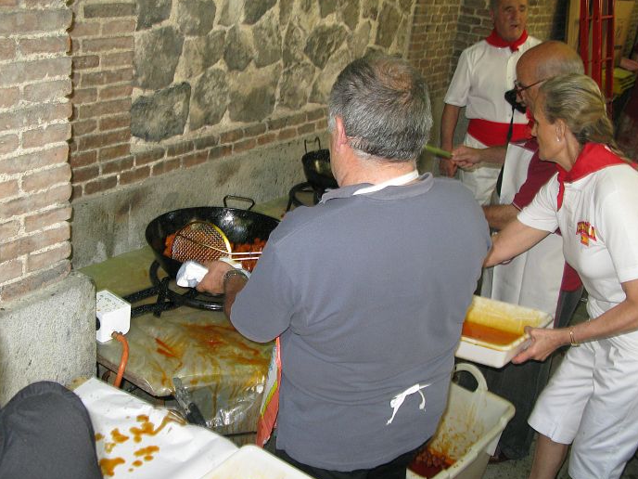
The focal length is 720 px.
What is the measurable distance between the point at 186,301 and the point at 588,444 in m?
1.90

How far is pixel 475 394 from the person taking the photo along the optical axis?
3574 millimetres

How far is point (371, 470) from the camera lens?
2421mm

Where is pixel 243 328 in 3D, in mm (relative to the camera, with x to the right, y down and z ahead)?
(-226, 264, 2159)

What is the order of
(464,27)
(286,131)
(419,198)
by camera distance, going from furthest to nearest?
1. (464,27)
2. (286,131)
3. (419,198)

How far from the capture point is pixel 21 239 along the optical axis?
252 cm

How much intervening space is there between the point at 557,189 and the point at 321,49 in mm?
2913

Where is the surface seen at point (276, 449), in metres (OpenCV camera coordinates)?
(-0.14, 0.71, 2.44)

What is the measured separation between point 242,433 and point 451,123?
3.54 m

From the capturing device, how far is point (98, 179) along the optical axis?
13.0ft

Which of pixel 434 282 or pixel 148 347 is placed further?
pixel 148 347

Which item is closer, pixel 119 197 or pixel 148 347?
pixel 148 347

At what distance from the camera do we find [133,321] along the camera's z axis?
131 inches

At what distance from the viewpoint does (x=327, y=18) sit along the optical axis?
557 centimetres

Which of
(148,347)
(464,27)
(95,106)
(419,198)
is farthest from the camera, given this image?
(464,27)

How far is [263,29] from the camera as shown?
4922 millimetres

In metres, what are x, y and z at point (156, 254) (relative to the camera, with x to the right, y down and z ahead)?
(-0.77, 0.07, 3.41)

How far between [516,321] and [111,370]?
1.91 meters

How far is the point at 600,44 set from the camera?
9267mm

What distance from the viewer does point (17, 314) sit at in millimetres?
2556

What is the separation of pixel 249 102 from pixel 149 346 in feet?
7.63

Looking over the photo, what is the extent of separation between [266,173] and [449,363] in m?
3.10

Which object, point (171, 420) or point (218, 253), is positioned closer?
point (171, 420)
